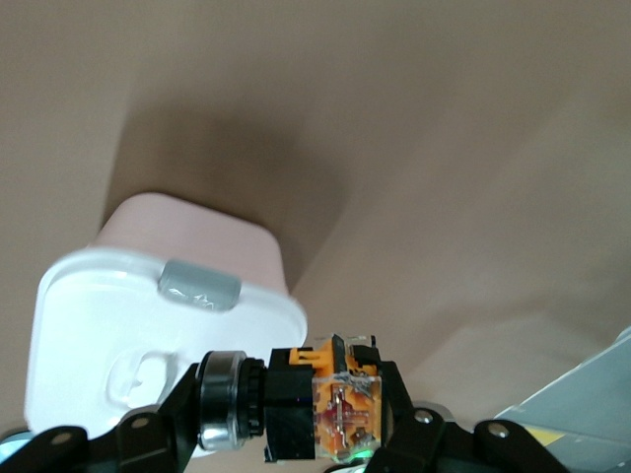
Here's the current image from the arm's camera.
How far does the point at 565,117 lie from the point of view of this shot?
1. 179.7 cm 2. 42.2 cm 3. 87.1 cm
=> 2.
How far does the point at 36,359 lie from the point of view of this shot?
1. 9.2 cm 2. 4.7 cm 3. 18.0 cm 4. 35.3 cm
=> 4.
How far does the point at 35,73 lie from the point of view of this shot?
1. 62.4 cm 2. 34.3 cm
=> 2.
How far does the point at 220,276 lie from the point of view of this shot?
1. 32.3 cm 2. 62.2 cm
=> 1.
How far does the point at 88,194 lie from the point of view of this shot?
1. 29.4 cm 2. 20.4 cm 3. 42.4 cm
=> 3.
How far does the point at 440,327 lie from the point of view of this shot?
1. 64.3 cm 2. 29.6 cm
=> 1.
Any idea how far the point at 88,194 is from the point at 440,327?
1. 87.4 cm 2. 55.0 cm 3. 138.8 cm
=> 2.
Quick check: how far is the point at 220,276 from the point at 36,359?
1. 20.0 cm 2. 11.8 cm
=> 1.
